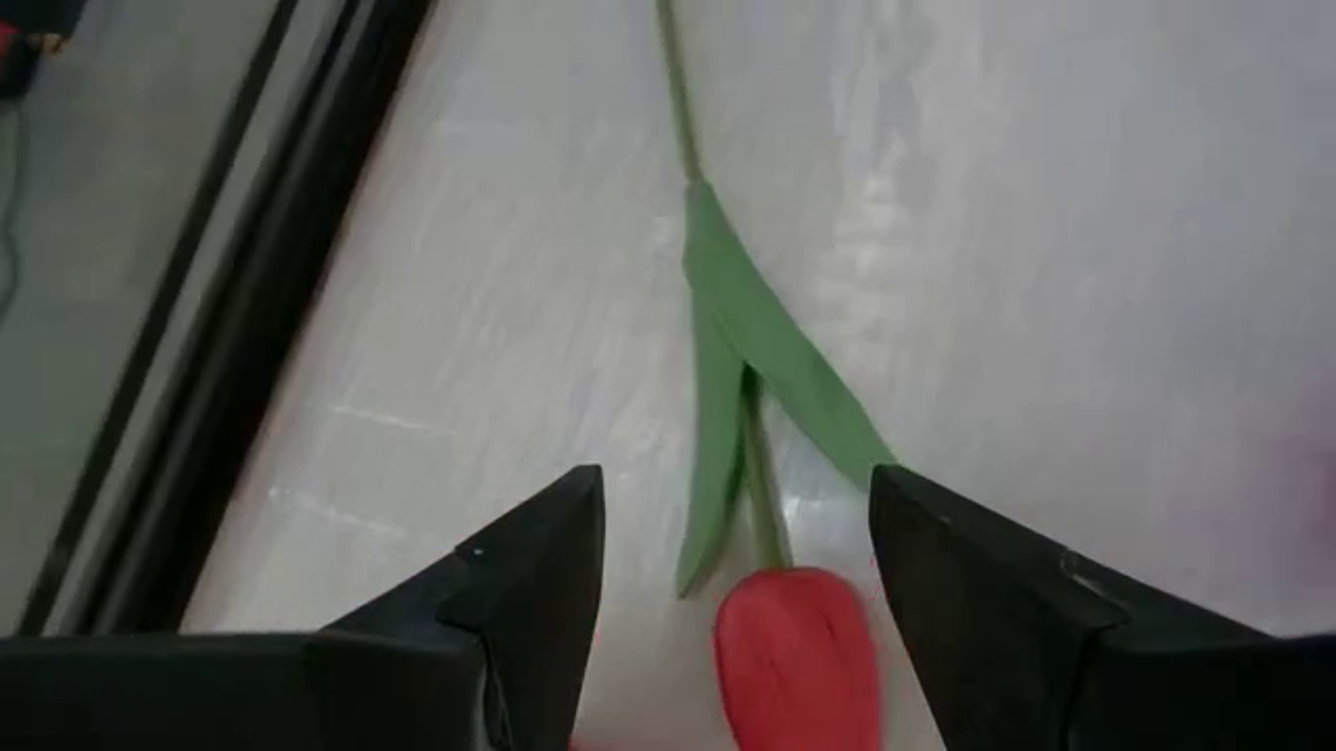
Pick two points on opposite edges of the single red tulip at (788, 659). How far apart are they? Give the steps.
Physical size ≈ 3.4 cm
Edges: (714, 659), (875, 659)
Apparent size = 875 − 714 = 161 px
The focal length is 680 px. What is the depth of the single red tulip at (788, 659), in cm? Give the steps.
Distance = focal length × physical size ÷ apparent size = 680 × 3.4 ÷ 161 = 14.4 cm
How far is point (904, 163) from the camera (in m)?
0.174
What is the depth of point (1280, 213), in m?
0.147
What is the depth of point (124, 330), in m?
1.489
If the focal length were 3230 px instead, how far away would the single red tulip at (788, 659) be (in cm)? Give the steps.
Distance = focal length × physical size ÷ apparent size = 3230 × 3.4 ÷ 161 = 68.2 cm
